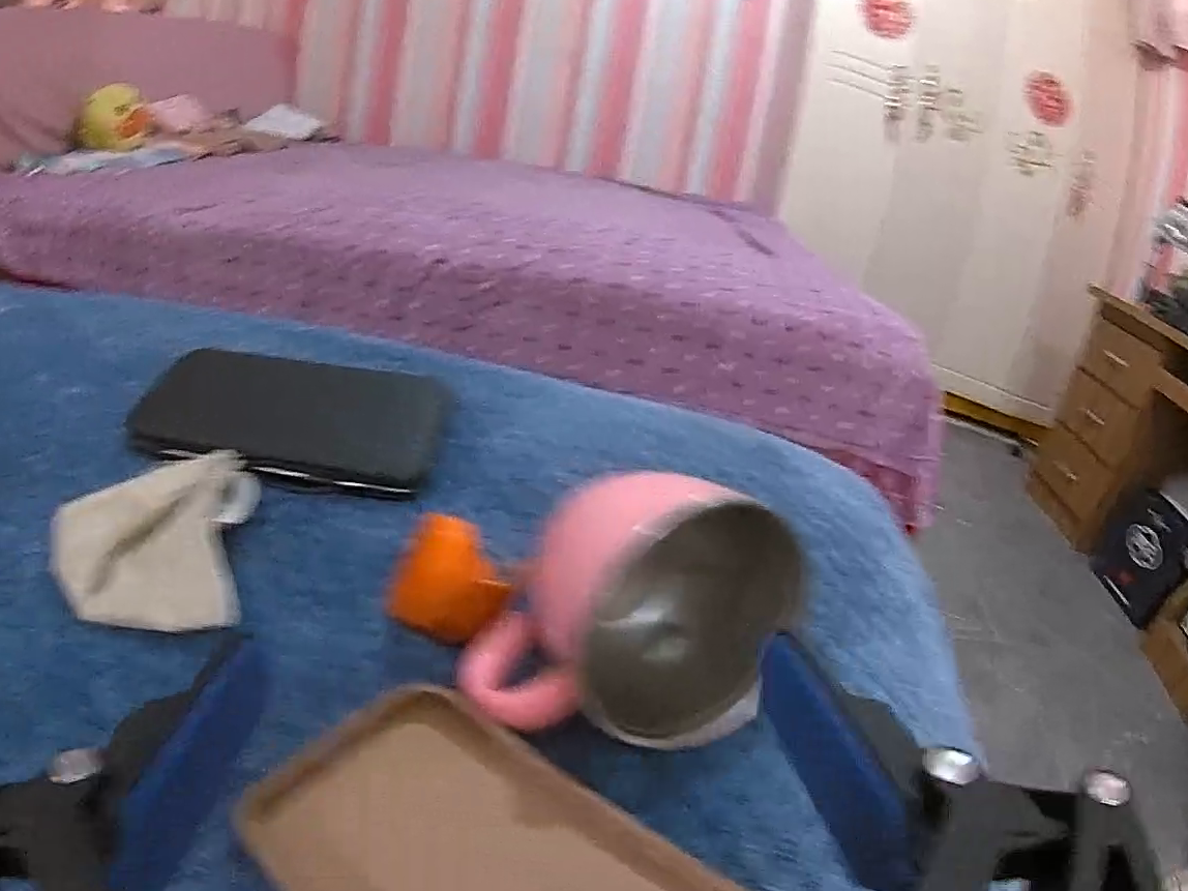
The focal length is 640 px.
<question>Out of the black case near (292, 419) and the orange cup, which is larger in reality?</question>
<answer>the black case</answer>
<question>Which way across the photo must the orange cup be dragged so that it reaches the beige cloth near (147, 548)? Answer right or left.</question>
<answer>left</answer>
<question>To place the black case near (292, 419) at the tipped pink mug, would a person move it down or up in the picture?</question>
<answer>down</answer>
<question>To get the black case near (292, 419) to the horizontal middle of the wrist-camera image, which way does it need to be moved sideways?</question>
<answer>right</answer>
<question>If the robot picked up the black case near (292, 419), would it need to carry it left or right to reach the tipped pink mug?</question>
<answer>right</answer>
